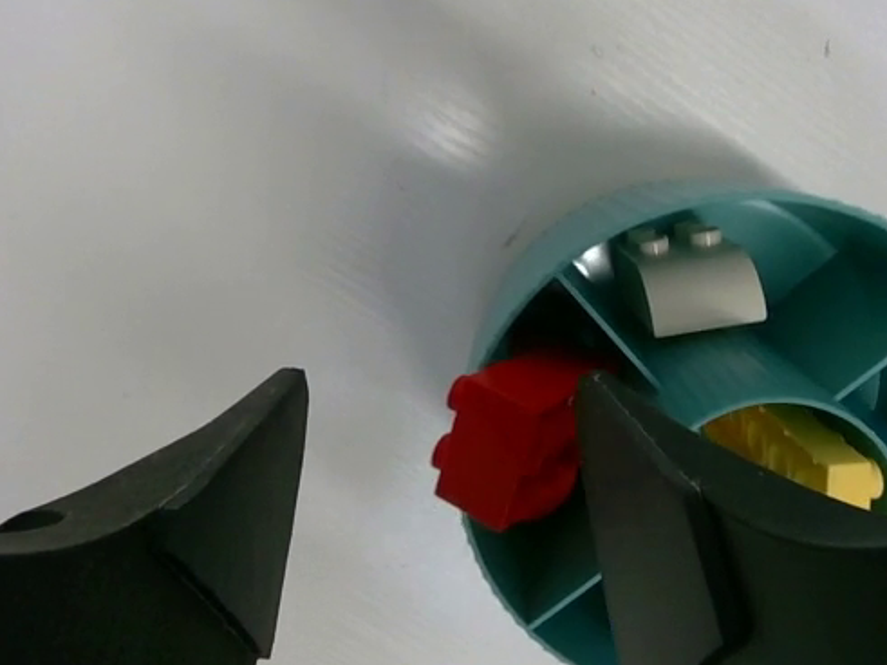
- What distance lies between the round teal container seen at x=880, y=337 and the tips of the gripper?
- 4.8 inches.
- With respect to the gripper, is the red lego seen at x=506, y=461 located on the left or on the right?
- Right.
